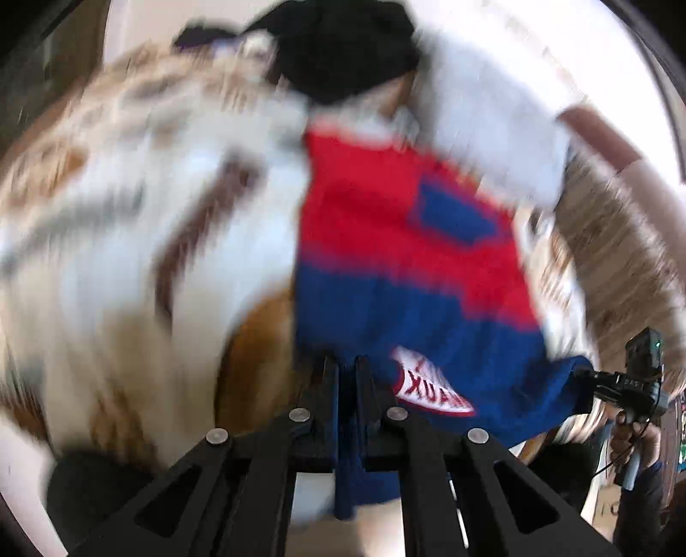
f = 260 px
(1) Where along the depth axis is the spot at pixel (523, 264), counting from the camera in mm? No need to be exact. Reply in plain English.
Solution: 437 millimeters from the camera.
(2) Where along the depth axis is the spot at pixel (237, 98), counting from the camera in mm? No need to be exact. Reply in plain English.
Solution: 331 millimeters from the camera.
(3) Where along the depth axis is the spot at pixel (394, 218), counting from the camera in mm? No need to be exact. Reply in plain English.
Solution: 305 millimeters from the camera.
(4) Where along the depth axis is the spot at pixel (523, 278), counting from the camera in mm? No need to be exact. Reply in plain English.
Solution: 394 millimeters from the camera.
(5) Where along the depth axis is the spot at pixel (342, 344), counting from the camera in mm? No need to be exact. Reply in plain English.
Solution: 203 millimeters from the camera.
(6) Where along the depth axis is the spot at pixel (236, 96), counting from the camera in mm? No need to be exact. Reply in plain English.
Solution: 331 millimeters from the camera.
